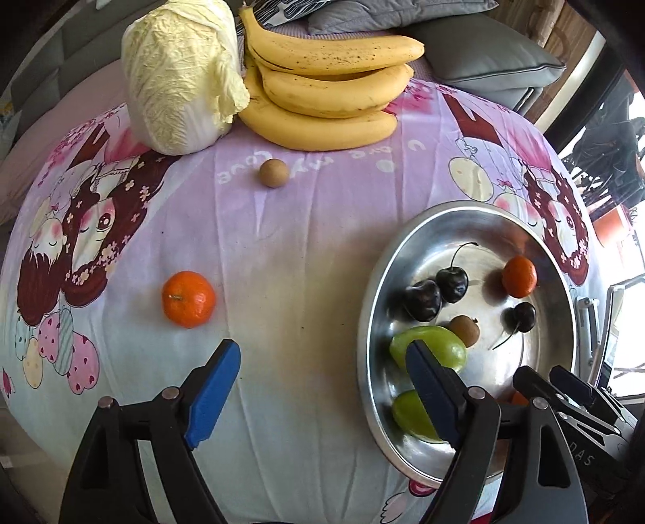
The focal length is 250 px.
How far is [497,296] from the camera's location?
7.18 inches

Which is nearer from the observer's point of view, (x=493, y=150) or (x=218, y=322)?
(x=218, y=322)

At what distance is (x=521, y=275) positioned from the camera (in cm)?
16.0

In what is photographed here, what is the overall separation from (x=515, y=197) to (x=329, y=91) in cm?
23.3

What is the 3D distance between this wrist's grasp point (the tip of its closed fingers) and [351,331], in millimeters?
43

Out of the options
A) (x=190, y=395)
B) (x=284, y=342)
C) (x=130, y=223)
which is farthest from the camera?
(x=130, y=223)

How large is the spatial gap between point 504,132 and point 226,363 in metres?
0.453

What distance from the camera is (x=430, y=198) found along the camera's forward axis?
20.0cm

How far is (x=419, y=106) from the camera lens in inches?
10.06

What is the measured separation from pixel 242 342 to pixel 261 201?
0.373 feet

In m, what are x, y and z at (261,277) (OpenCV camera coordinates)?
(-0.044, 0.001, 0.178)

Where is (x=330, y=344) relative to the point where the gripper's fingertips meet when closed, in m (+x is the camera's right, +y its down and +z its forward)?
(0.007, 0.011, 0.035)

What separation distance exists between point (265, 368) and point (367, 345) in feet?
0.236

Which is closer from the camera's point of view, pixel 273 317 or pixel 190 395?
pixel 190 395

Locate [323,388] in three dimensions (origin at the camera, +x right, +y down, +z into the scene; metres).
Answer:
(0.001, 0.076, 0.155)

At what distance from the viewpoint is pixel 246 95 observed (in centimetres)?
14.2

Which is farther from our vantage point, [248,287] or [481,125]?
[481,125]

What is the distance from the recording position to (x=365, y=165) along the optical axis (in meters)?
0.212

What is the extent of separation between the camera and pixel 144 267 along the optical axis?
17.4 cm

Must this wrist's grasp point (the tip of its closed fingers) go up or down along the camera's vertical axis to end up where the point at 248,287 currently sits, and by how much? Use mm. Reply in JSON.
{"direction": "up", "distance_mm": 27}

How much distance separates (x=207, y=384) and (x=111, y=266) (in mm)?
191

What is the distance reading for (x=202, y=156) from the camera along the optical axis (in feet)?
0.688

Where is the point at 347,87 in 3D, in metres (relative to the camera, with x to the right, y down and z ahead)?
(0.023, -0.169, 0.173)

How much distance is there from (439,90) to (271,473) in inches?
20.23

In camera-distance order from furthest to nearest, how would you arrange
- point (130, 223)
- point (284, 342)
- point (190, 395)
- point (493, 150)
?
point (493, 150) → point (130, 223) → point (284, 342) → point (190, 395)

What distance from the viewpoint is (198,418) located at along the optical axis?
0.210ft

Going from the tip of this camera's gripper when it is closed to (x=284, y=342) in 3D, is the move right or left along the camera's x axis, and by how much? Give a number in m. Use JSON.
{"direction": "left", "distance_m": 0.026}
